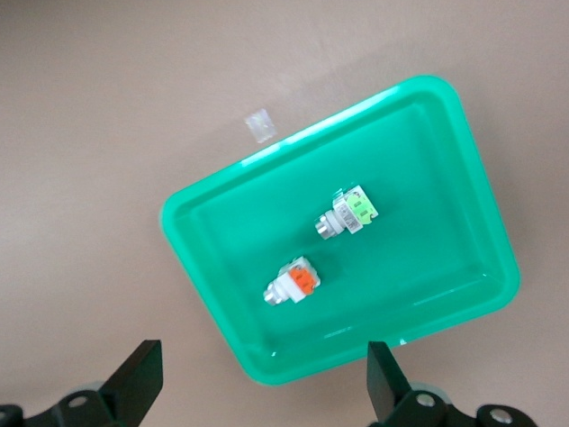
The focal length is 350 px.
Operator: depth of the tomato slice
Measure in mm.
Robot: Not found.
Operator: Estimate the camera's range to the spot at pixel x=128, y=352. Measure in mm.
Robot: 469
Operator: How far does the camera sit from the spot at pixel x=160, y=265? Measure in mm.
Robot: 431
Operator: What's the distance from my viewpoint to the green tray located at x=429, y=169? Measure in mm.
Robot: 370
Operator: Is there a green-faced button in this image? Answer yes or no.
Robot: Yes.
